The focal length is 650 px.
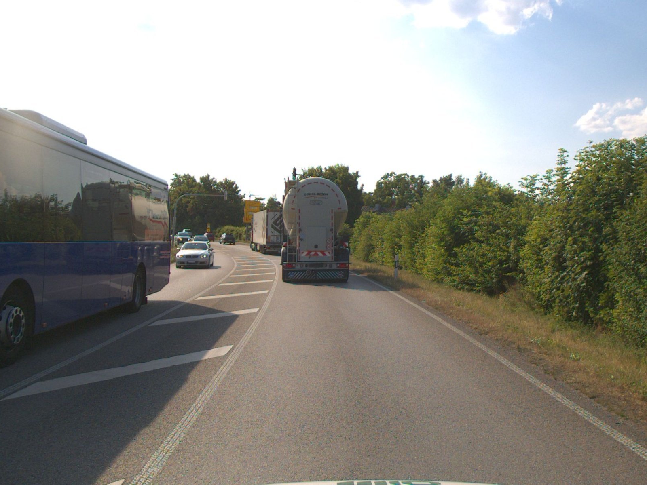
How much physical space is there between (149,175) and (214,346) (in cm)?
660

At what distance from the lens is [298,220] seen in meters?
24.0

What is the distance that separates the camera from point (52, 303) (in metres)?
9.06

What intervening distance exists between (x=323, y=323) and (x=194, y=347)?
11.2 ft

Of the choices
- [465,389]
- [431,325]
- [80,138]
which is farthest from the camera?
[431,325]

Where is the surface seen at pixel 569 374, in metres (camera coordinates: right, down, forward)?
(2.89, 1.48, 7.57)

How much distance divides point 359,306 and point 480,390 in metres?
8.51

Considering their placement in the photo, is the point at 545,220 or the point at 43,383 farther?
the point at 545,220

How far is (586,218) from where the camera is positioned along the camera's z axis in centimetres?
1247

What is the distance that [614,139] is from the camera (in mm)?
12897

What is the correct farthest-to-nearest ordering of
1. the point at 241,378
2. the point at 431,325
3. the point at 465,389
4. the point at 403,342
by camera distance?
1. the point at 431,325
2. the point at 403,342
3. the point at 241,378
4. the point at 465,389

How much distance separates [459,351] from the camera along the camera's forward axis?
9.14 metres

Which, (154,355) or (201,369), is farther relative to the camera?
(154,355)

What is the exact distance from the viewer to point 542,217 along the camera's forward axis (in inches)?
638

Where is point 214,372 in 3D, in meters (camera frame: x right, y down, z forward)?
(-1.28, 1.45, 7.74)

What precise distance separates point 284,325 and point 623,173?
268 inches

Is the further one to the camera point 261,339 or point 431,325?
point 431,325

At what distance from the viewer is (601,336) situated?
11410 mm

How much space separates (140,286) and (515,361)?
8493mm

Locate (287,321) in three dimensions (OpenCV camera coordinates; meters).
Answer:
(-0.70, 1.45, 12.72)

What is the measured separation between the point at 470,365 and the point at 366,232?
39310 mm

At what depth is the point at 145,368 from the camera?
793cm

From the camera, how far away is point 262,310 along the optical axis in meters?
14.6
